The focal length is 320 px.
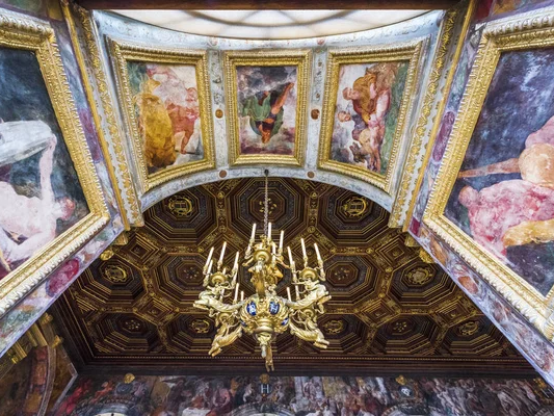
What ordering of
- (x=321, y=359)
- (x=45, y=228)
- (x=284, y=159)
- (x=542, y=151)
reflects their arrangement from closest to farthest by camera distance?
(x=542, y=151)
(x=45, y=228)
(x=284, y=159)
(x=321, y=359)

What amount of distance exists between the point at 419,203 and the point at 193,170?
4.14 m

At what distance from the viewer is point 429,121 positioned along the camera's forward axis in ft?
15.9

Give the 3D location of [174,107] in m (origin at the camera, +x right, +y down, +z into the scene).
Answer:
(-1.82, -1.77, 5.64)

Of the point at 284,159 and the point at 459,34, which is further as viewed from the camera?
the point at 284,159

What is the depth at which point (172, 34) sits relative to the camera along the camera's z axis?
518 cm

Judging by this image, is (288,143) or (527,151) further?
(288,143)

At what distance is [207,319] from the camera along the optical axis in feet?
31.2

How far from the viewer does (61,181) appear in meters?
4.27

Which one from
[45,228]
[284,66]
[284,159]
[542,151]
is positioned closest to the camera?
[542,151]

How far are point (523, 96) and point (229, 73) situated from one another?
4235 mm

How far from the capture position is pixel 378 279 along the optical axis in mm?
9072

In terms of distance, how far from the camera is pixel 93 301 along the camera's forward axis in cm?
872

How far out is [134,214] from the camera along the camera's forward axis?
5519 mm

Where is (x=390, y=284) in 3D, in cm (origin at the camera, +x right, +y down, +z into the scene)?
(314, 212, 910)

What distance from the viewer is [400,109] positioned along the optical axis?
5275 mm

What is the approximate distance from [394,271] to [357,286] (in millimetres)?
1102

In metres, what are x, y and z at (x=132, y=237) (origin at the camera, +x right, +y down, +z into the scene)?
(-3.61, 0.74, 7.94)

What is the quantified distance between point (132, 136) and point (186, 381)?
23.9ft

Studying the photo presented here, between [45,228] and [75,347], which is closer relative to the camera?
[45,228]

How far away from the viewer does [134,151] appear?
534cm

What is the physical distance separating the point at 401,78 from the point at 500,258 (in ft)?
9.80

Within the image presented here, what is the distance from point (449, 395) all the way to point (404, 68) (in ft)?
28.8
